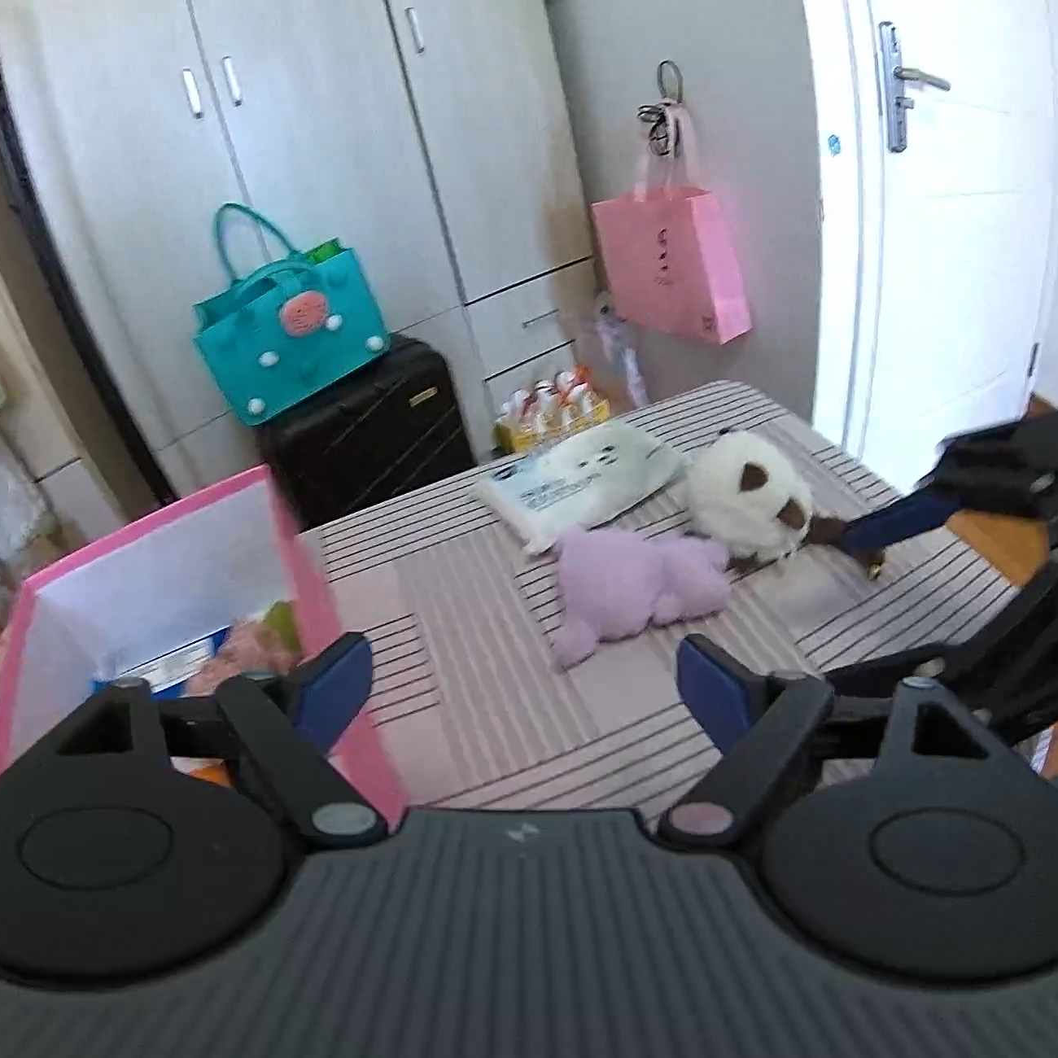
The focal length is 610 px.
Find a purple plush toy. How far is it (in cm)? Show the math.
Pixel: (626, 582)
Edge pixels: (562, 598), (729, 598)
Size in pixels = 729 - 562 = 167 px
Physical size ≈ 9.7 cm
Distance from the camera = focal length · physical size / size in pixels = 610 · 9.7 / 167 = 35.4 cm
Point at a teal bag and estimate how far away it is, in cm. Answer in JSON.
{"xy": [300, 325], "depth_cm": 87.3}
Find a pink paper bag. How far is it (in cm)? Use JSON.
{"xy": [666, 240], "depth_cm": 96.2}
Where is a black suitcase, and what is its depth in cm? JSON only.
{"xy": [386, 431], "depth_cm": 100.8}
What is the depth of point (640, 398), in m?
1.356
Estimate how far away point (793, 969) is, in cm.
3.6
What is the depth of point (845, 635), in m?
0.313
